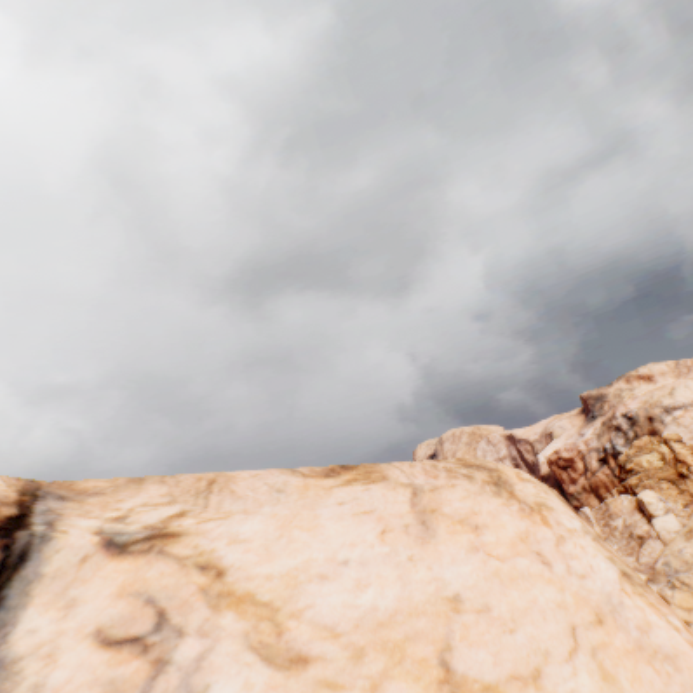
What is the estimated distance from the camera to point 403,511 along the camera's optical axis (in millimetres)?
7099

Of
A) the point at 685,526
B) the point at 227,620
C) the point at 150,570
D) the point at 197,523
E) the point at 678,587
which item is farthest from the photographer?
the point at 685,526

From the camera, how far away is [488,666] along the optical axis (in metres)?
5.03

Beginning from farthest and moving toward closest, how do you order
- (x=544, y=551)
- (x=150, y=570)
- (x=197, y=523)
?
(x=544, y=551) → (x=197, y=523) → (x=150, y=570)

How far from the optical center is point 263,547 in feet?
19.7

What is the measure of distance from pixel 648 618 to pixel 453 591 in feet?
7.51

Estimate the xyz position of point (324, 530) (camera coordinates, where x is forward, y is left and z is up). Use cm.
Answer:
(645, 20, -210)

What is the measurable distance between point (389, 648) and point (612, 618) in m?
2.64

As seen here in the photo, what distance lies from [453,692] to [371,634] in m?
0.85

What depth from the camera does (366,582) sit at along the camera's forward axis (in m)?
5.76

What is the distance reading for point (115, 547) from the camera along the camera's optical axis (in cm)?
563

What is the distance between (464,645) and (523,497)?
3.26 m

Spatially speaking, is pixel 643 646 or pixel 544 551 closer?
pixel 643 646

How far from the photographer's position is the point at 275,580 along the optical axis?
5572 millimetres

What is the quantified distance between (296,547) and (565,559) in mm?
3337

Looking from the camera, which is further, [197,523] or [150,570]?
[197,523]

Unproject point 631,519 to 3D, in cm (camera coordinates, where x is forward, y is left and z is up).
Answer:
(4319, -2325, -1418)

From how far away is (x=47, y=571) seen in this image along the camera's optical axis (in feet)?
17.0

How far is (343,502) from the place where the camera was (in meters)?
7.04

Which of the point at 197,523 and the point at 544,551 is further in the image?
the point at 544,551

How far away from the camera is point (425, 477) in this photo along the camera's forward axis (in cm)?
806

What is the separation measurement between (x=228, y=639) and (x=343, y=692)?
107 centimetres

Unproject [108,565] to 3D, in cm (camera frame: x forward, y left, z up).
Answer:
(553, 215, -204)
